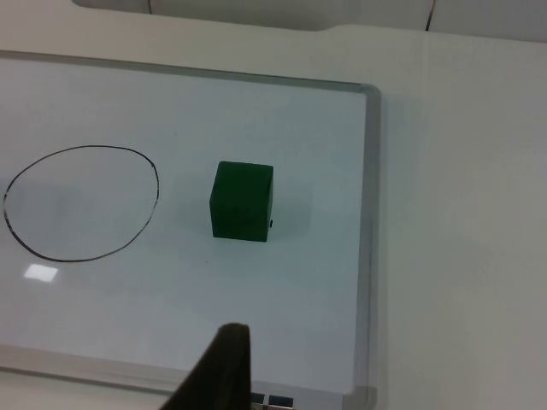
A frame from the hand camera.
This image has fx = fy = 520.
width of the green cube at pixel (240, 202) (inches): 2.0
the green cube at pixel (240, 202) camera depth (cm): 43.0
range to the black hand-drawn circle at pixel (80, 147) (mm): 547
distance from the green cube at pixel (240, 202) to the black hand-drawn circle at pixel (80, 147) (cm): 21.8
